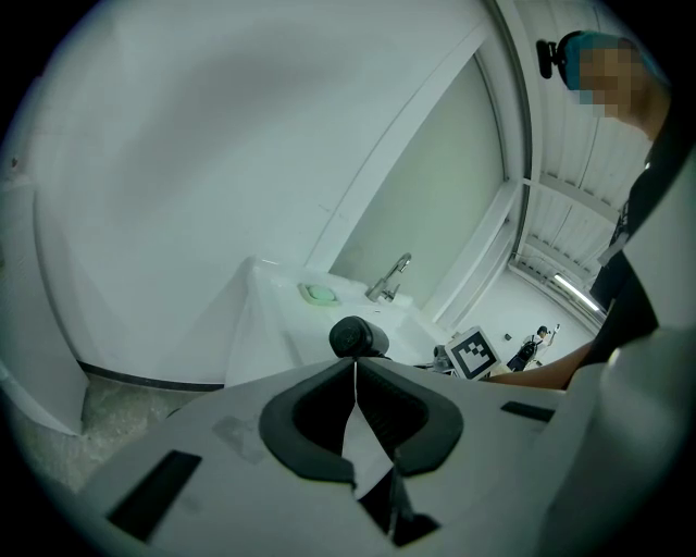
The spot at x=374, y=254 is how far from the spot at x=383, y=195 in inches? My estimate is 11.8 inches.
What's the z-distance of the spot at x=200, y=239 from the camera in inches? It's 12.3 inches away.
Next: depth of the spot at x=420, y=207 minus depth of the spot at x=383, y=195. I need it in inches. Around 6.7 inches deeper.
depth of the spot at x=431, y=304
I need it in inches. The camera is 69.0 inches from the spot at x=431, y=304.
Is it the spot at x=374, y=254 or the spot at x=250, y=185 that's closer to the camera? The spot at x=250, y=185, it seems.
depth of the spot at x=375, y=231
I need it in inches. 30.4 inches or so.
